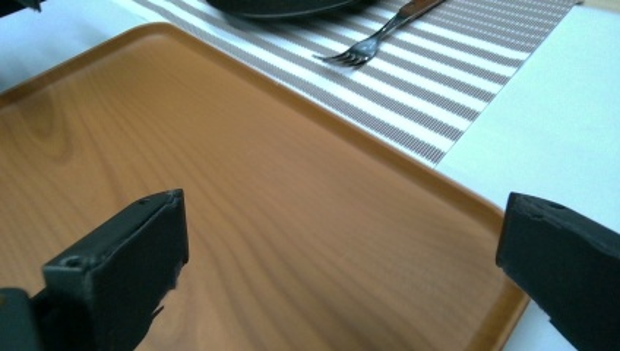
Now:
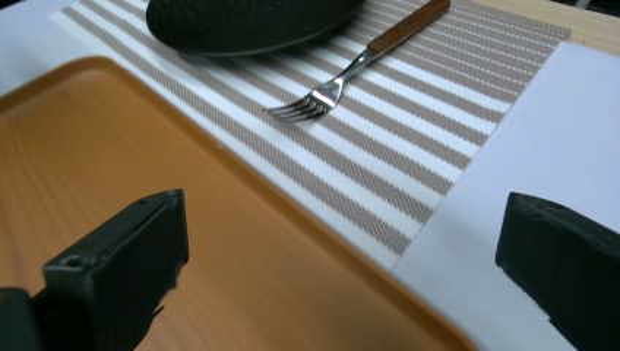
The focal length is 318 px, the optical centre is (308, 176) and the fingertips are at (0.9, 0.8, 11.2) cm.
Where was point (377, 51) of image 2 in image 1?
[408, 15]
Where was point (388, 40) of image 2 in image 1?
[417, 5]
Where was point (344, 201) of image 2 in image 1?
[385, 126]
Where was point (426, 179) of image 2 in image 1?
[456, 109]
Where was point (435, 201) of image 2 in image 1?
[464, 125]
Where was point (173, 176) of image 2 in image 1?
[235, 111]
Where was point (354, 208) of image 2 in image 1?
[395, 131]
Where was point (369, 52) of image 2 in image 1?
[399, 15]
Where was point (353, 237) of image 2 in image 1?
[396, 151]
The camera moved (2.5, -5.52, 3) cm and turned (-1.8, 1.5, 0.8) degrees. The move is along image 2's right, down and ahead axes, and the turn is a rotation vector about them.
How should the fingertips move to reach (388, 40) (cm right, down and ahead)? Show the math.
Match in image 1: (417, 5)
Lens distortion: small
With the camera's turn undone = (417, 5) rotated by (1.8, -1.5, -0.8) degrees = (407, -8)
Disparity in y = -8 - 40 = -48 px
Pixels from centre = -8 - 176 = -184 px
Depth = (focal length * move down - pixels from centre * move ahead) / disparity = (318 * (-5.52) - (-184) * 3) / (-48) = (-1755.36 - (-552)) / (-48) = -1203.36 / (-48) = 25.1 cm
Right of the camera = (x - centre x) * depth / focal length = (388 - 308) * 25.1 / 318 = 6.3 cm
Down from the camera = (y - centre y) * depth / focal length = (40 - 176) * 25.1 / 318 = -10.7 cm
Offset = (right, down, depth) - fingertips = (6.3, -10.7, 25.1) - (0.9, 0.8, 11.2) = (5.4, -11.5, 13.9) cm
Would the fingertips close on that exact spot? no
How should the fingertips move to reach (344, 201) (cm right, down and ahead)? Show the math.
Match in image 1: (385, 126)
Lens distortion: small
With the camera's turn undone = (385, 126) rotated by (1.8, -1.5, -0.8) degrees = (376, 115)
Disparity in y = 115 - 201 = -86 px
Pixels from centre = 115 - 176 = -61 px
Depth = (focal length * move down - pixels from centre * move ahead) / disparity = (318 * (-5.52) - (-61) * 3) / (-86) = (-1755.36 - (-183)) / (-86) = -1572.36 / (-86) = 18.3 cm
Right of the camera = (x - centre x) * depth / focal length = (344 - 308) * 18.3 / 318 = 2.1 cm
Down from the camera = (y - centre y) * depth / focal length = (201 - 176) * 18.3 / 318 = 1.4 cm
Offset = (right, down, depth) - fingertips = (2.1, 1.4, 18.3) - (0.9, 0.8, 11.2) = (1.2, 0.6, 7.1) cm
Would the fingertips close on that exact spot? no
